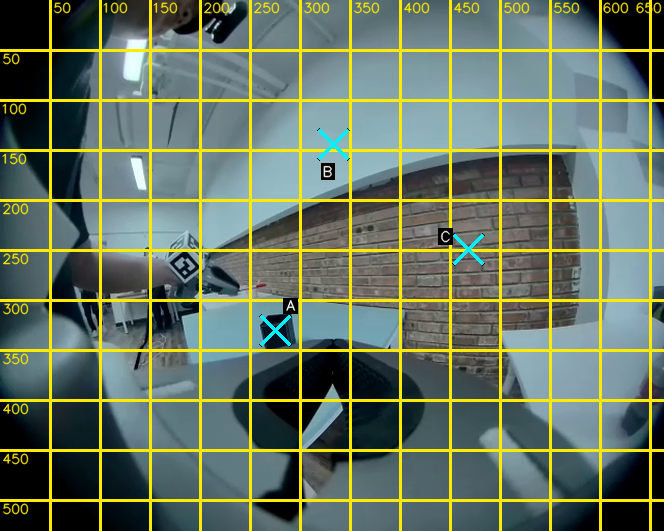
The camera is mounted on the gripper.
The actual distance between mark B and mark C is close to 33.9 in.
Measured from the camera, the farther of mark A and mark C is mark C.
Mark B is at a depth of 29.6 in.
